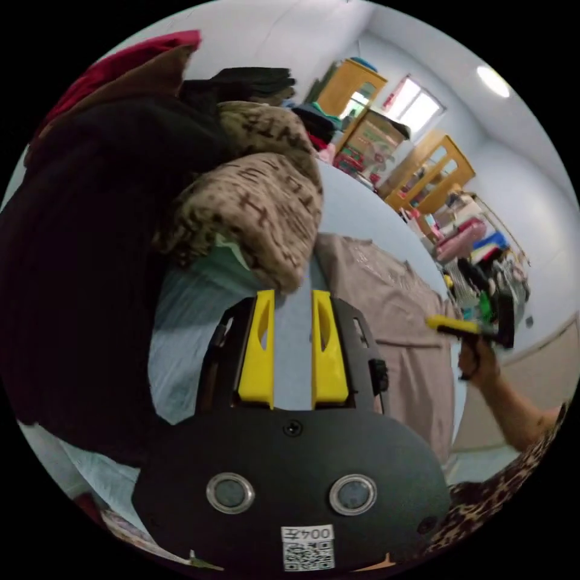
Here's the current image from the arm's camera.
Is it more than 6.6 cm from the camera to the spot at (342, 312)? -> Yep.
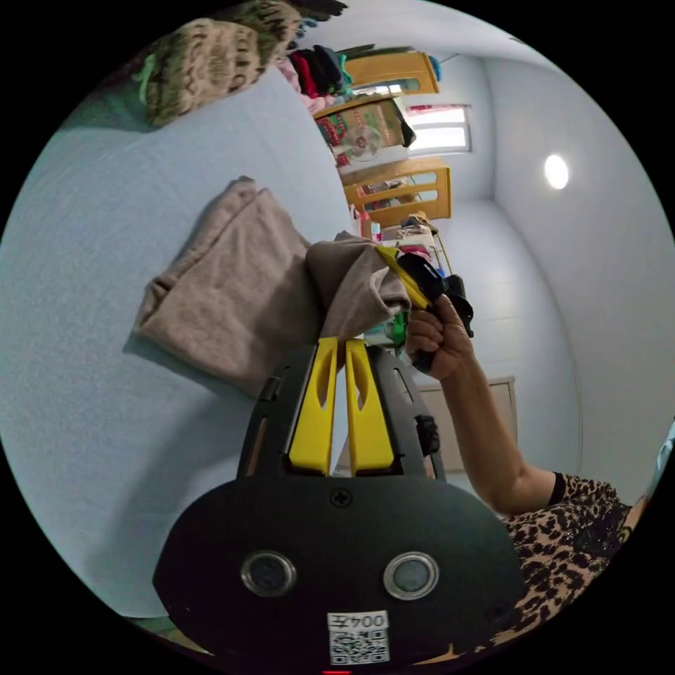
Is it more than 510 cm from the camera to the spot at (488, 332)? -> Nope.
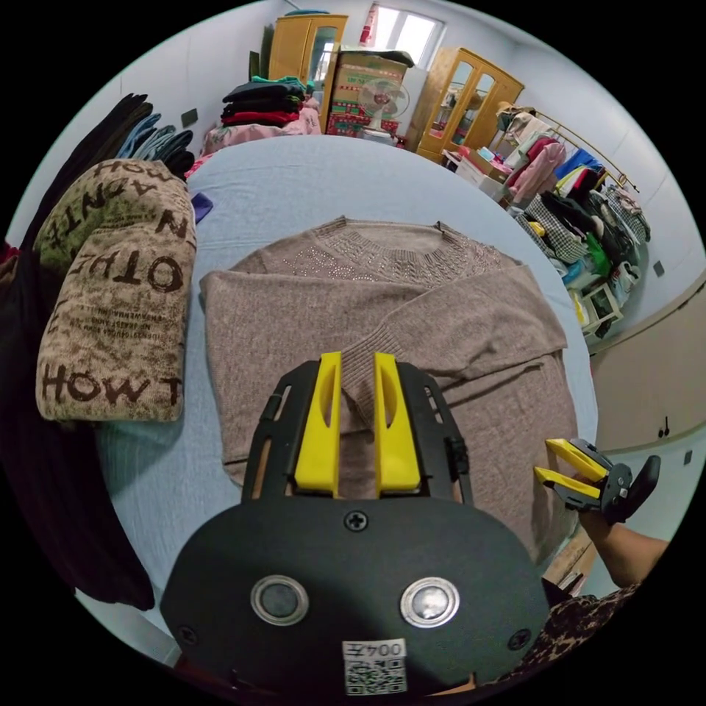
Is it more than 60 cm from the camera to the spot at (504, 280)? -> Nope.
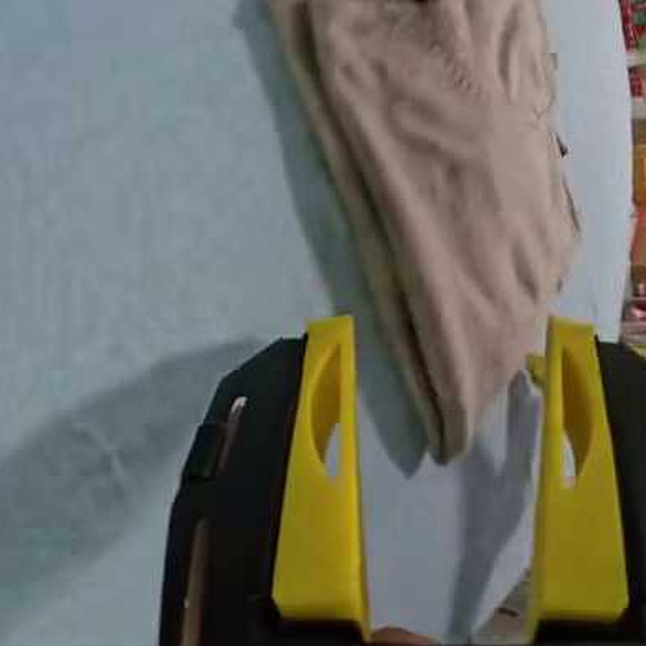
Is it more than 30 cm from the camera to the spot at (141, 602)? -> Nope.
